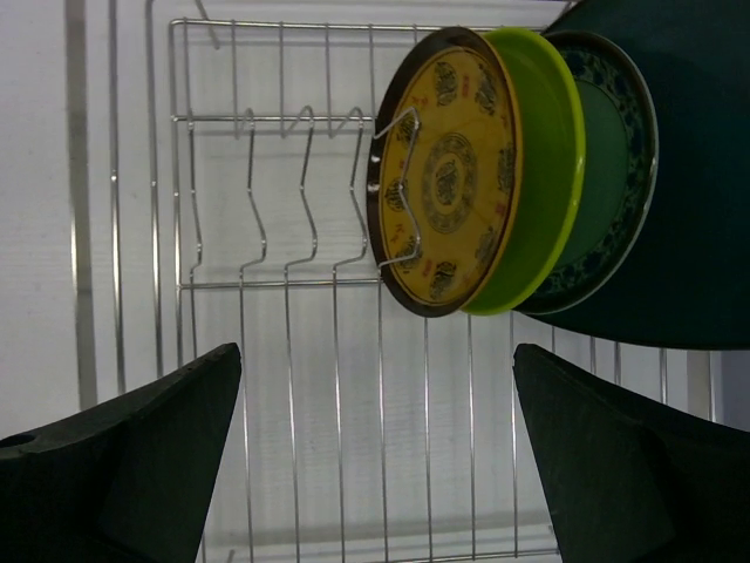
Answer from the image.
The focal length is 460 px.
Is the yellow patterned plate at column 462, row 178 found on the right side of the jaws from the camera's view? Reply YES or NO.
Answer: YES
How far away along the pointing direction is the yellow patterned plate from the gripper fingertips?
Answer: 119 millimeters
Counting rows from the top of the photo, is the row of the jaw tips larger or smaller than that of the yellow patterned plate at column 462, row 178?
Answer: larger
